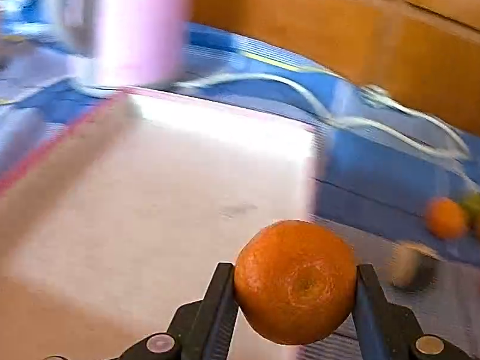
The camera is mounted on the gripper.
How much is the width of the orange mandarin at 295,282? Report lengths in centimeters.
4

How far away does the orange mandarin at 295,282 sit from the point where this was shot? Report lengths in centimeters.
10

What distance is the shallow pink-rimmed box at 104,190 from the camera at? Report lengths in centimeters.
24

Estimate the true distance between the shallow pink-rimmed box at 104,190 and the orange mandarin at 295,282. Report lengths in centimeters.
20

